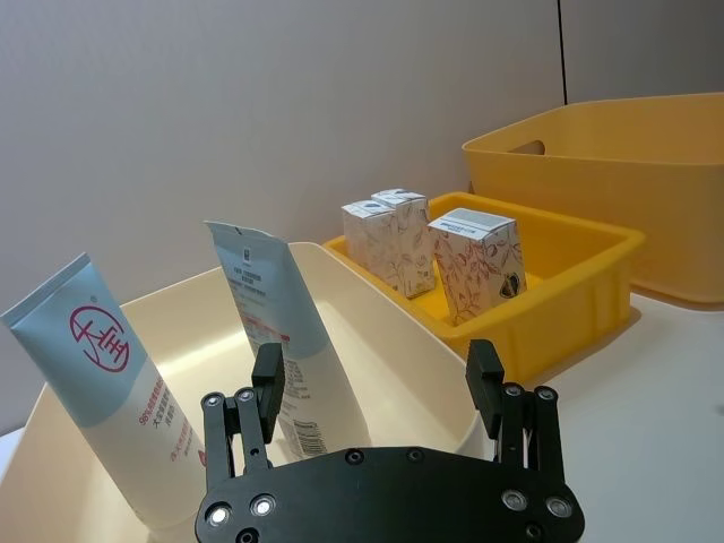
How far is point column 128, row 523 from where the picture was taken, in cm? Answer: 28.9 centimeters
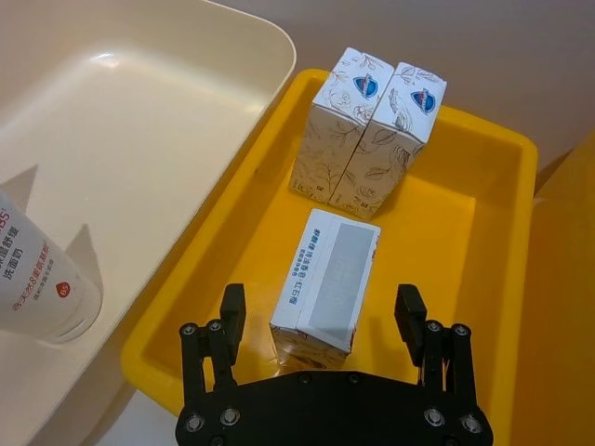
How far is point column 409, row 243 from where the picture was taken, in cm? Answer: 28.6 centimeters
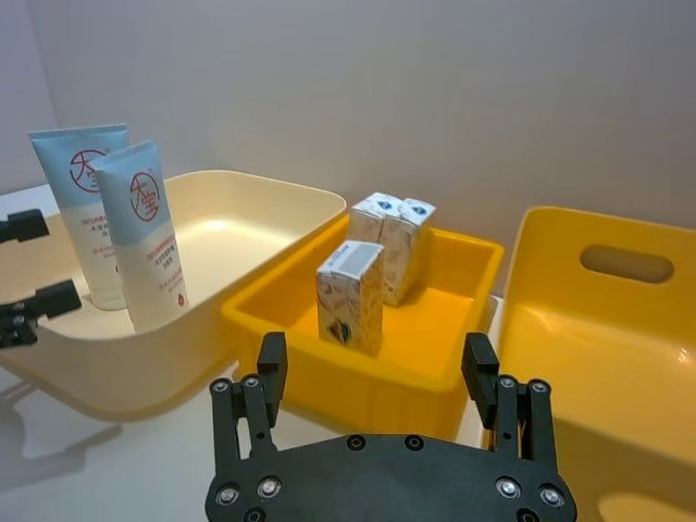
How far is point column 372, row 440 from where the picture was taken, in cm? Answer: 12.4 centimeters
